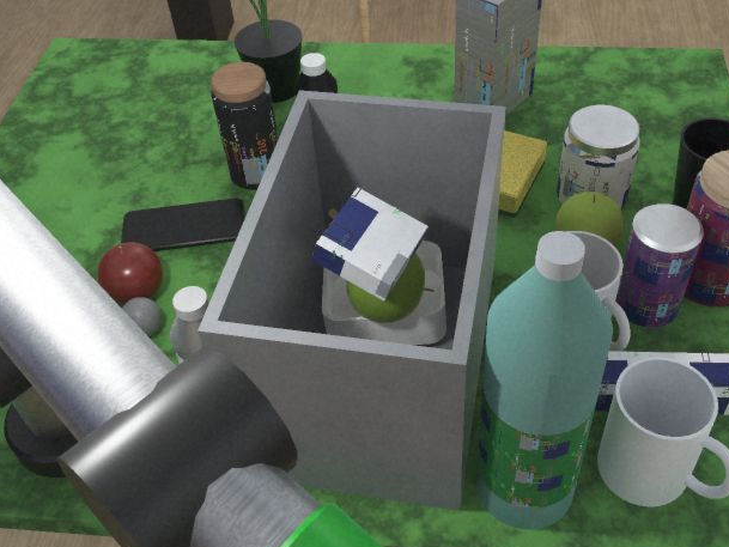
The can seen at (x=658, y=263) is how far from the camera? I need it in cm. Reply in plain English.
Measured from the camera, the can seen at (x=658, y=263) is 81.8 centimeters away.
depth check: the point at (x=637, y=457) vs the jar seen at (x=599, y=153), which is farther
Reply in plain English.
Given the point at (x=637, y=457) and the jar seen at (x=599, y=153), the farther one from the lens is the jar seen at (x=599, y=153).
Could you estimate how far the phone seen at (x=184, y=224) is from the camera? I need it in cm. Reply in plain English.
Seen from the camera, the phone seen at (x=184, y=224) lies at a depth of 102.7 centimeters.
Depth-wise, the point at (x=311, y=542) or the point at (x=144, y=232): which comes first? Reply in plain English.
Out of the point at (x=311, y=542) and the point at (x=144, y=232), closest to the camera is the point at (x=311, y=542).
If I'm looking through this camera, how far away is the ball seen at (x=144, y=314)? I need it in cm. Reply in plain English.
From the viewpoint of this photo, the ball seen at (x=144, y=314) is 89.8 centimeters away.
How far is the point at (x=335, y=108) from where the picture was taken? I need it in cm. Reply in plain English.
Seen from the camera, the point at (x=335, y=108) lies at a depth of 83.0 centimeters.
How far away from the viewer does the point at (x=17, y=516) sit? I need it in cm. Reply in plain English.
The z-distance from the camera to the point at (x=17, y=516) is 79.6 centimeters.
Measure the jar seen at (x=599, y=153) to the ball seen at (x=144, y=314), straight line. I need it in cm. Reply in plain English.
The direct distance between the jar seen at (x=599, y=153) and the ball seen at (x=144, y=314) works out to 51.4 centimeters.
